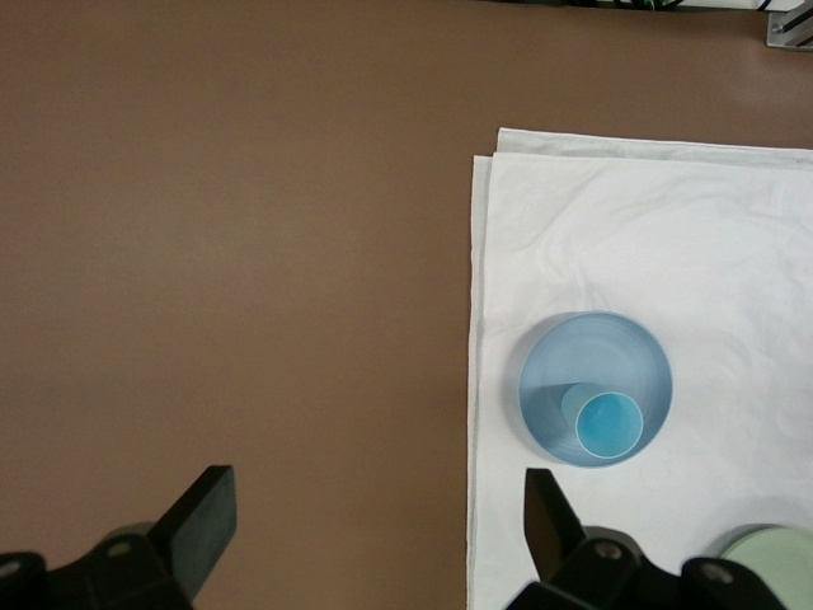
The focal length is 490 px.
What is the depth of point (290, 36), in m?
0.60
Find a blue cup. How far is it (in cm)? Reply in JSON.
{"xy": [606, 422], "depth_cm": 58.9}
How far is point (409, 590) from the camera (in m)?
0.64
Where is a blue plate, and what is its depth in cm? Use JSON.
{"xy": [572, 361], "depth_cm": 62.6}
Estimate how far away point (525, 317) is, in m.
0.62
